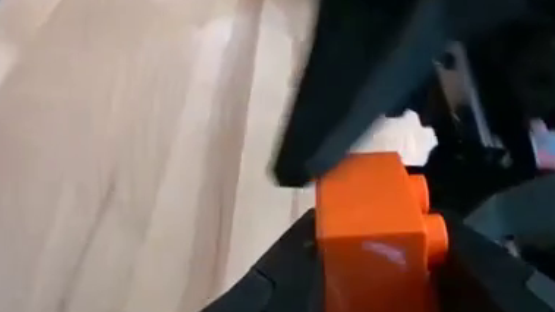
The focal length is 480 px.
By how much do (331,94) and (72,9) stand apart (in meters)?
0.269

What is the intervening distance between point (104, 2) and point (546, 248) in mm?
309

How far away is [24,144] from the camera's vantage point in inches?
9.74

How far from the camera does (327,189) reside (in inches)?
3.78

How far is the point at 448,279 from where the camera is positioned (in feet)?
0.259

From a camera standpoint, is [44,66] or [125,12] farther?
[125,12]

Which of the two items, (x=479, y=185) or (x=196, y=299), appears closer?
(x=479, y=185)

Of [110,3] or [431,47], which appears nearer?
[431,47]

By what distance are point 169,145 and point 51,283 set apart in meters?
0.104

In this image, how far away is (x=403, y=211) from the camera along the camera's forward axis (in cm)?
8.6

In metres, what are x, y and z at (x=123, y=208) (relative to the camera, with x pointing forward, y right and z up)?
(0.256, -0.078, -0.027)

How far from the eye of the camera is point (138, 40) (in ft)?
1.092

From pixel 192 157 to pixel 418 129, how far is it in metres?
0.275

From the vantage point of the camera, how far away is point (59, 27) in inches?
11.85

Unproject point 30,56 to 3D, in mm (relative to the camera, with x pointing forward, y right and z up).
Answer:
(278, -136, 56)

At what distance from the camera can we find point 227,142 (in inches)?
12.78

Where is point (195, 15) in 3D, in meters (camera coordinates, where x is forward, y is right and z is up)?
(0.385, -0.064, 0.112)

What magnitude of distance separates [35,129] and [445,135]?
0.203 meters

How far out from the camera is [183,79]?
336mm

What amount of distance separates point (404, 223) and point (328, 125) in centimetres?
2.7

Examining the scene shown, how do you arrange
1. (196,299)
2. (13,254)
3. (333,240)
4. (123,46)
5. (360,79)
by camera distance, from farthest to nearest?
(123,46), (196,299), (13,254), (360,79), (333,240)

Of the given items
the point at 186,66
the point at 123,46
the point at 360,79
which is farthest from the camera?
the point at 186,66

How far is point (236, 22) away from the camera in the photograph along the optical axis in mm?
411
